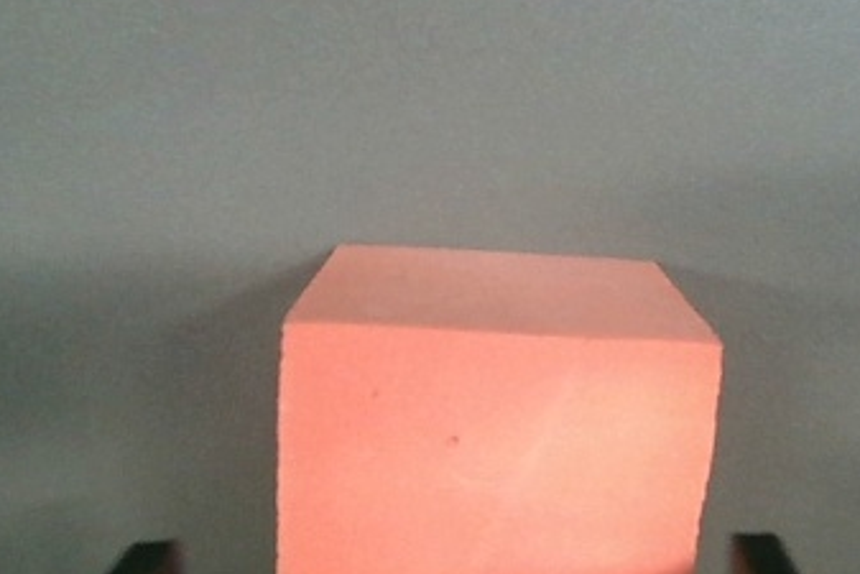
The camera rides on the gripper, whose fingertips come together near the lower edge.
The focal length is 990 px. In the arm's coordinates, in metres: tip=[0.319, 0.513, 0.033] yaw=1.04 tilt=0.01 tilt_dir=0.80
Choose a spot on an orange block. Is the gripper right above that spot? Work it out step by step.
Orange block: at (496, 473)
Spot straight below the gripper: (461, 554)
Error right in the image ≈ 0.007 m
Error up in the image ≈ 0.024 m
Image right, in the arm's axes = (cos(yaw), sin(yaw)) = (cos(1.04), sin(1.04)) = (0.506, 0.862)
Image up, in the arm's axes = (-sin(yaw), cos(yaw)) = (-0.862, 0.506)
Move = error right × image right + error up × image up = 0.007 × (0.506, 0.862) + 0.024 × (-0.862, 0.506) = (-0.017, 0.018) m
Goal = tip + move = (0.319, 0.513) + (-0.017, 0.018) = (0.302, 0.531) m
Distance to move = √((-0.017)² + 0.018²) = 0.025 m
Lined up (within 0.02 m)? 0.025 ≥ 0.02, so no
